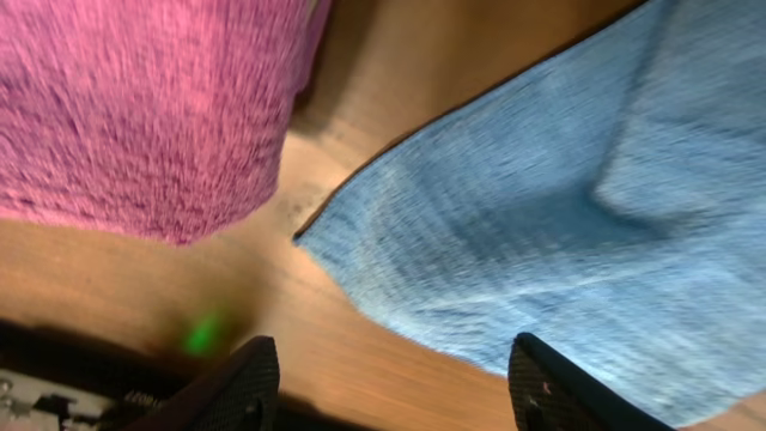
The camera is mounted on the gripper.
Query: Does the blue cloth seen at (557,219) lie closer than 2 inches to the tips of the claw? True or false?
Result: false
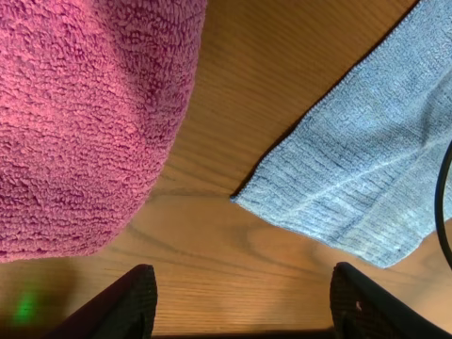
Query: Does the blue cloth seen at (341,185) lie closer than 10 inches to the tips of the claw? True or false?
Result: true
